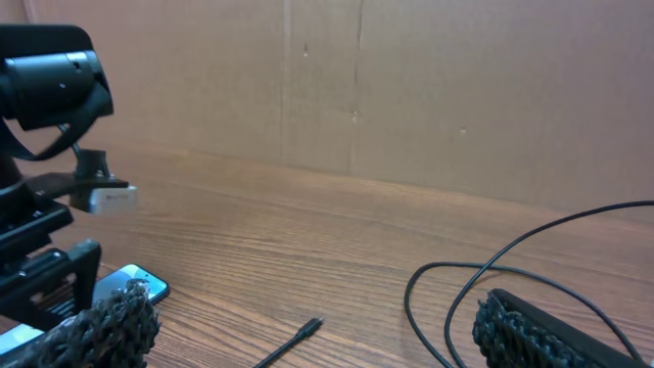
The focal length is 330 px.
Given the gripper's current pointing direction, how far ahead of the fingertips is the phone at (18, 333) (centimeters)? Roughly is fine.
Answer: 14 centimeters
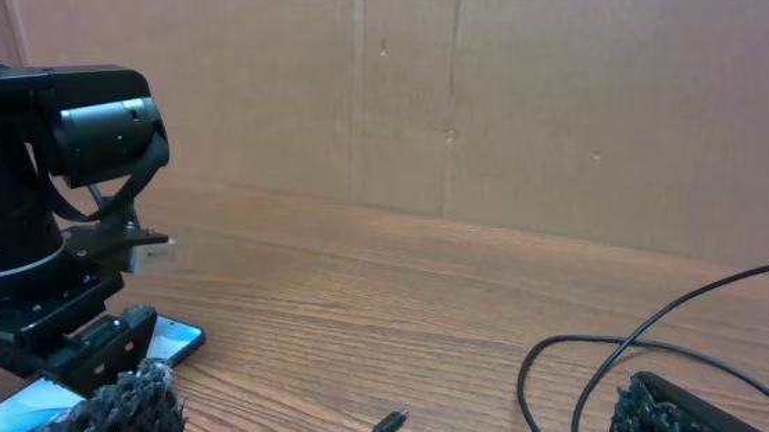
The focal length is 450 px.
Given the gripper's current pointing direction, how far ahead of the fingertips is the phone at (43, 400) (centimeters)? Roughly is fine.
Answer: 15 centimeters
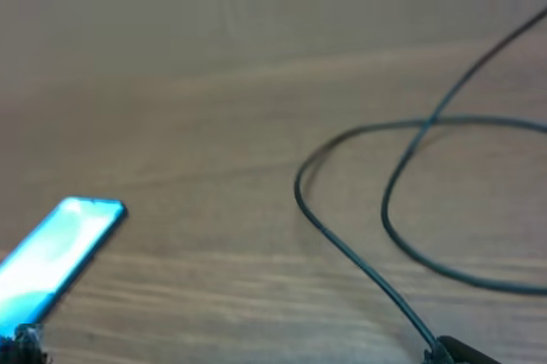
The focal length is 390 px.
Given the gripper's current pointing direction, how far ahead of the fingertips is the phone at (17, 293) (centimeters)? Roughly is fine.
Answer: 17 centimeters
